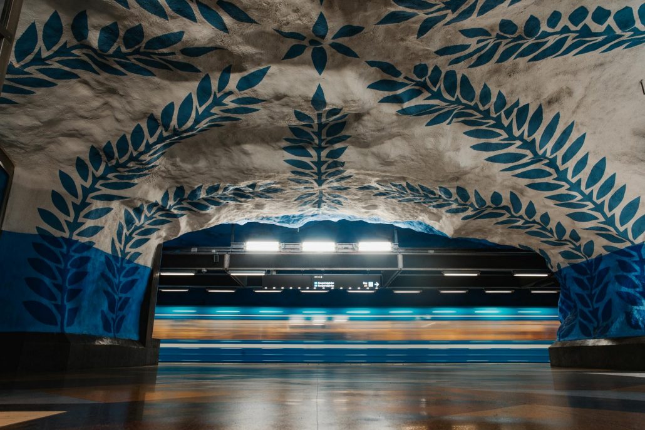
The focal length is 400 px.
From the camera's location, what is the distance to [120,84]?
4.22 metres

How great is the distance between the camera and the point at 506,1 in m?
3.46

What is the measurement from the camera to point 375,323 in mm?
13828

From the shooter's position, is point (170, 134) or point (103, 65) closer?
point (103, 65)

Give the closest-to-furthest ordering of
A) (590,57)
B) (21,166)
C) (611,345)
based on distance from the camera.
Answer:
1. (590,57)
2. (21,166)
3. (611,345)

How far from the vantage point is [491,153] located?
18.3ft

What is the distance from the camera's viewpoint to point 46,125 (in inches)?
178

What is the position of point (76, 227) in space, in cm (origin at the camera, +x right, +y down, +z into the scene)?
(-336, 17, 543)

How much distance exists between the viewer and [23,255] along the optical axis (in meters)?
4.90

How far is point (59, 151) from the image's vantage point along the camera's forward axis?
16.1ft

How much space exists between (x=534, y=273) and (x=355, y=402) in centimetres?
1050

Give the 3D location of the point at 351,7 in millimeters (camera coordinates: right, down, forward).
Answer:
(259, -1843, 3529)

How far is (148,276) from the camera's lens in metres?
7.29

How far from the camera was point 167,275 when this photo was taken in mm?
12859

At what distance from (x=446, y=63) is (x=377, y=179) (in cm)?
248

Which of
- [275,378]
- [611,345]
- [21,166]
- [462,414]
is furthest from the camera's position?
[611,345]

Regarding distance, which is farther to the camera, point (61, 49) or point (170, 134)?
point (170, 134)

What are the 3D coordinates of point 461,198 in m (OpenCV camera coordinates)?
(2.33, -0.28, 6.66)

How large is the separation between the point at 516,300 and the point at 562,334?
8012mm

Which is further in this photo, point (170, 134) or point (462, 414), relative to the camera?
point (170, 134)

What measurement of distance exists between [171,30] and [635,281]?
7.02 metres

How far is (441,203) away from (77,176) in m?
5.65

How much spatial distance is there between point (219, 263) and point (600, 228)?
8272 mm
